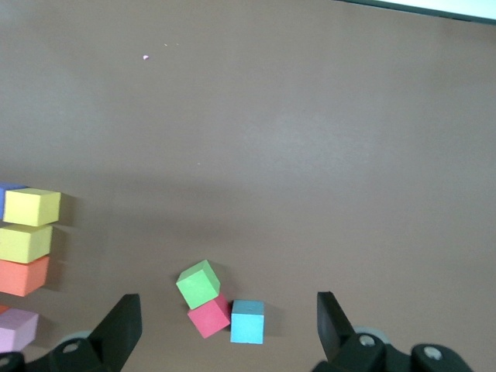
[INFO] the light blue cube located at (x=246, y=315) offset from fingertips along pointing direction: 384mm.
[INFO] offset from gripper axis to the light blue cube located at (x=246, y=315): 9mm to the right, 233mm down.
